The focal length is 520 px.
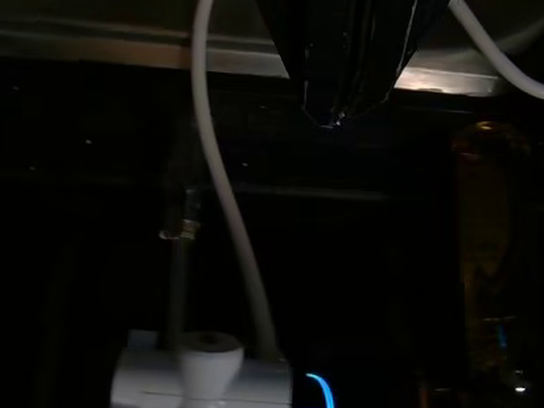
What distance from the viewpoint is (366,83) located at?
84 mm

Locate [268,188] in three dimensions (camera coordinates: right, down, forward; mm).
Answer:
(-3, -15, 491)

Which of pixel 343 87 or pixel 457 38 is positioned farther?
pixel 457 38

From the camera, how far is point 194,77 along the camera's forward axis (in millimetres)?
400

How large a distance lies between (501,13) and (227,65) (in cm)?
21.6

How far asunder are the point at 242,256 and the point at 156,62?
179 millimetres

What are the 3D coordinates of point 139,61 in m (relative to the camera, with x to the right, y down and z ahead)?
(-0.106, -0.114, 0.420)

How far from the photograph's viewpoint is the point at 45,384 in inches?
16.90

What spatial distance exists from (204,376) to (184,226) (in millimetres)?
184

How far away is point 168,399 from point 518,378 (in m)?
0.30

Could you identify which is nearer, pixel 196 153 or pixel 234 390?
pixel 234 390

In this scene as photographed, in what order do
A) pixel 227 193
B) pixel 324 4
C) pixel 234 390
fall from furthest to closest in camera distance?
pixel 227 193 → pixel 234 390 → pixel 324 4

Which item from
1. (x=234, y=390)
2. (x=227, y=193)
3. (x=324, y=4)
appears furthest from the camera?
(x=227, y=193)

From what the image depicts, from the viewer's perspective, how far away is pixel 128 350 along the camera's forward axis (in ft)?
0.88

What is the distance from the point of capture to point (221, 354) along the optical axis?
0.803ft

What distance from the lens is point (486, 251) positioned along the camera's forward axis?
0.46 meters

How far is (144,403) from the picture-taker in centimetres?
24.5

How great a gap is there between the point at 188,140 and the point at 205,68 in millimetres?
58

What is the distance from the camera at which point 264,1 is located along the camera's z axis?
7.7 cm

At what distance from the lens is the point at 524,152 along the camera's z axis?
470 millimetres

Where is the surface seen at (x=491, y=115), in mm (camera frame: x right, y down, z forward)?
(196, -79, 456)
